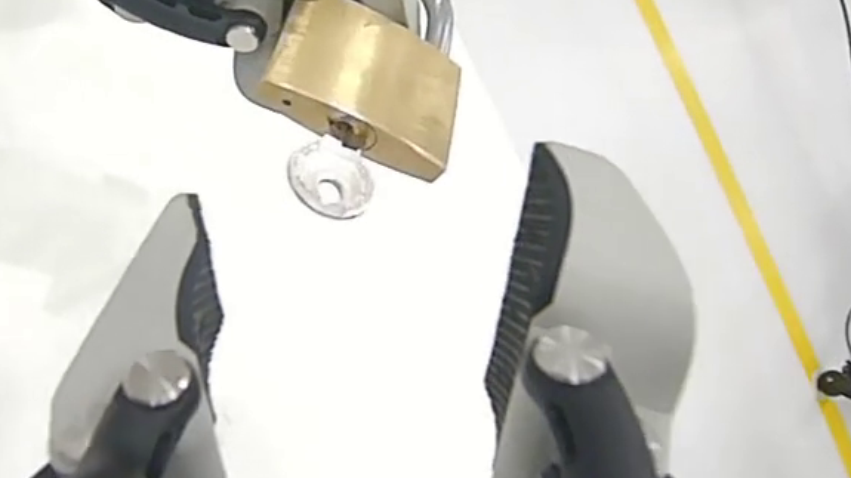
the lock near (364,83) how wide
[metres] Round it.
0.03 m, roughly.
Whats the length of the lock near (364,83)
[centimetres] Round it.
I'd say 4 cm.
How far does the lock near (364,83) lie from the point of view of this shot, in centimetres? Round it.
Looks like 16 cm.
